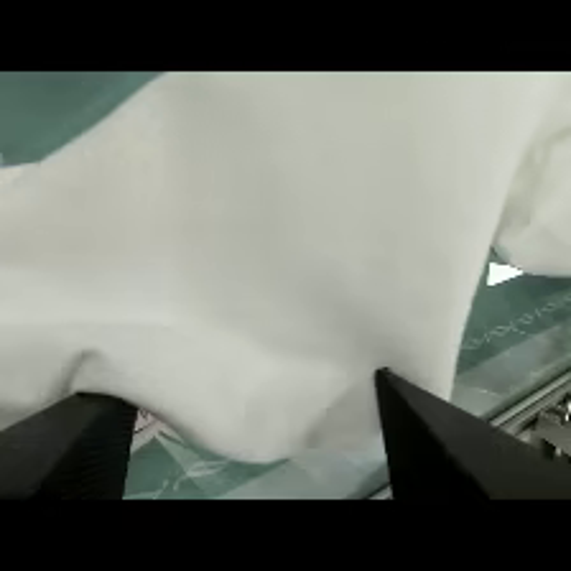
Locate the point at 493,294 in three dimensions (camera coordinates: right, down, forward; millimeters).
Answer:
(146, -1, 394)

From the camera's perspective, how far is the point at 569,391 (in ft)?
1.69

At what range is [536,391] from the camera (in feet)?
1.57

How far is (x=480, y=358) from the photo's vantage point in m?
0.41

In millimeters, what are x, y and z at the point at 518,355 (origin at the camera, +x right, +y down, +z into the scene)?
(182, 43, 440)

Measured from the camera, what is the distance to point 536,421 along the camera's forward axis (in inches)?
19.50

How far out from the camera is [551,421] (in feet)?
1.65

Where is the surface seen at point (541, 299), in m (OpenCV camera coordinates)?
(0.199, 0.003, 0.442)

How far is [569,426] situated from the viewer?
505mm

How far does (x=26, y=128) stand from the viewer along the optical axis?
0.576 feet

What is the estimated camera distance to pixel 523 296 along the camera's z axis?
1.386 feet

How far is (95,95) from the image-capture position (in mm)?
186
